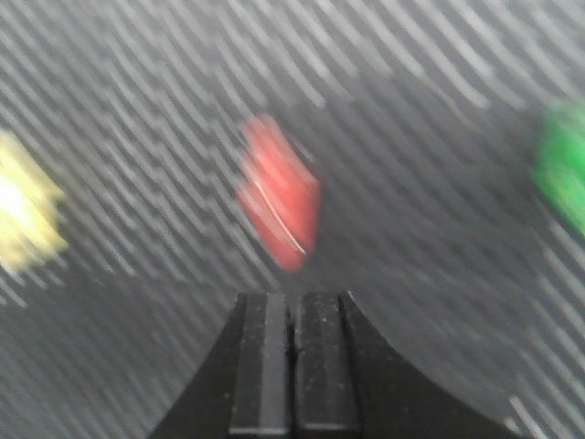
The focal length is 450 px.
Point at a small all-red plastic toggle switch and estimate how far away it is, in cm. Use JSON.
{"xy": [281, 193], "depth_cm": 27.1}
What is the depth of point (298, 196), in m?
0.270
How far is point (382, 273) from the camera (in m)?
0.277
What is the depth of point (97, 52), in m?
0.282
